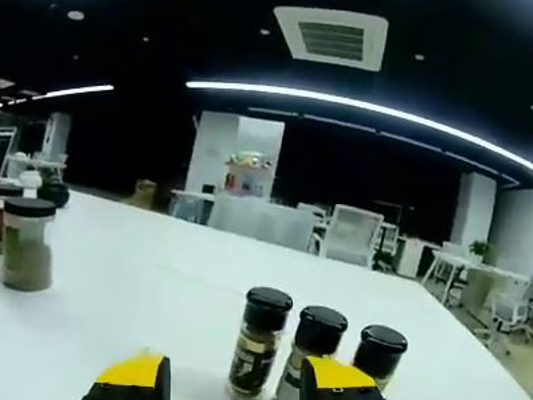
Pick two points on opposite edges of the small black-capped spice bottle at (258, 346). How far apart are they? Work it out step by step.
Real size ≈ 3.4 cm
Edges: (236, 341), (276, 350)
Size in pixels = √((276 − 236)² + (350 − 341)²) = 41 px
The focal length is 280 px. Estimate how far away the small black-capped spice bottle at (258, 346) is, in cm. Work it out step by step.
Distance = focal length × real size / size in pixels = 280 × 3.4 / 41 = 23.2 cm
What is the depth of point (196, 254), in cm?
72.3
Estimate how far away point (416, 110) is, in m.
2.947
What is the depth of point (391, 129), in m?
4.211
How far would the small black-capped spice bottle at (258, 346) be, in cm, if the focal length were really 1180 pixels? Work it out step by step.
Distance = focal length × real size / size in pixels = 1180 × 3.4 / 41 = 97.9 cm
